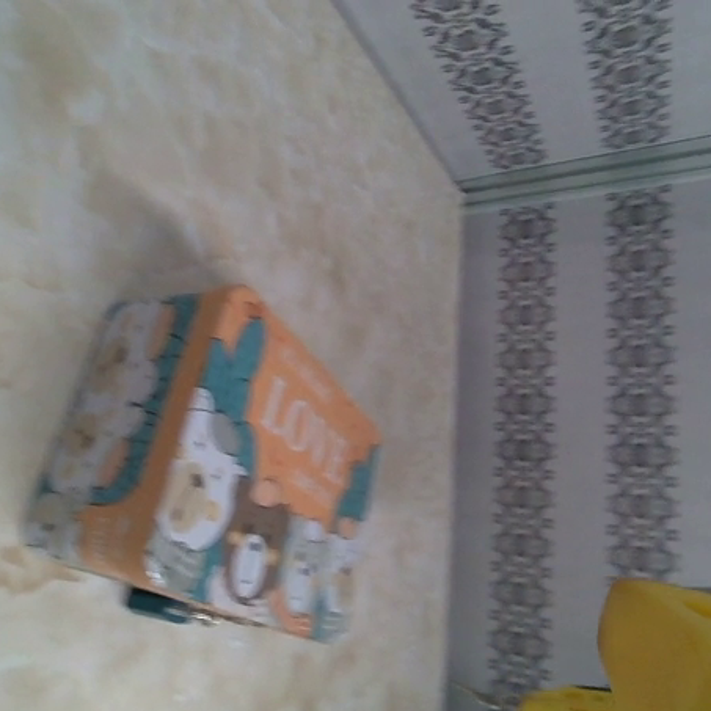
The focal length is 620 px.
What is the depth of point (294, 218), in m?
0.445
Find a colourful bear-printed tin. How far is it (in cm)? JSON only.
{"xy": [207, 477], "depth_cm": 24.2}
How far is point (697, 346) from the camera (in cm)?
71.2
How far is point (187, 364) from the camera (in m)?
0.248
